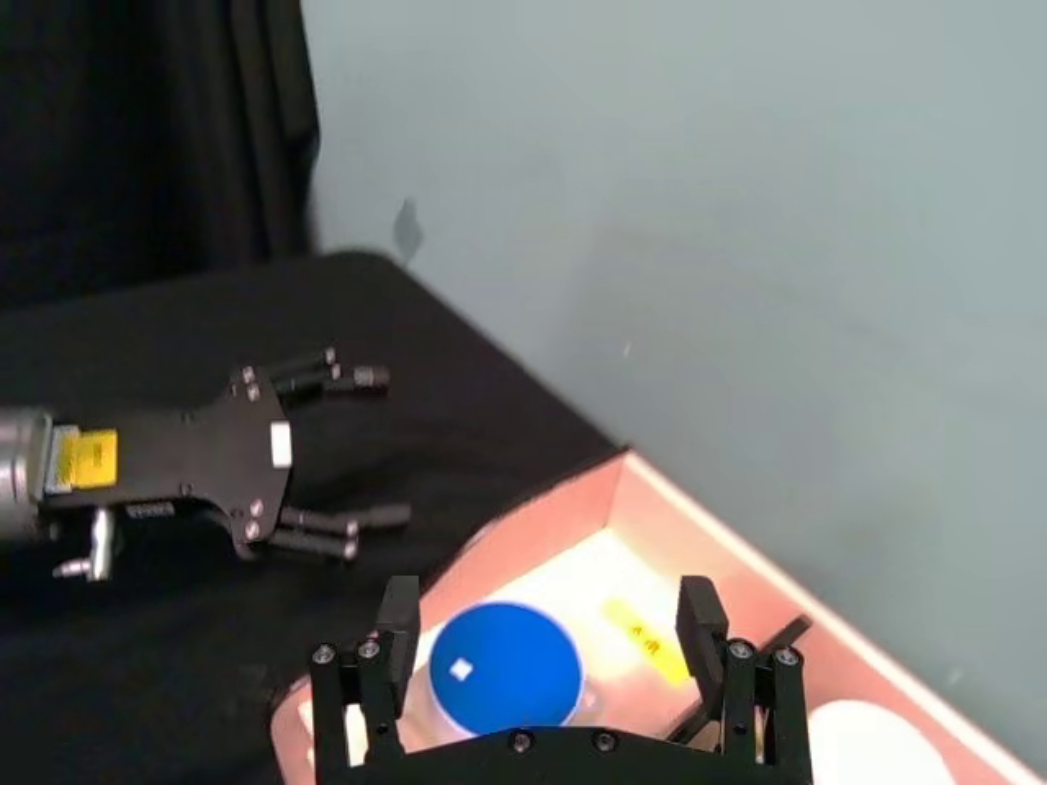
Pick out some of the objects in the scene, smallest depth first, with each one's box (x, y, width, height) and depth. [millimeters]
1. white round lid: [808, 700, 147, 85], 156 mm
2. yellow object: [57, 430, 61, 59], 269 mm
3. yellow object: [604, 599, 86, 88], 289 mm
4. pink box: [272, 453, 770, 332], 323 mm

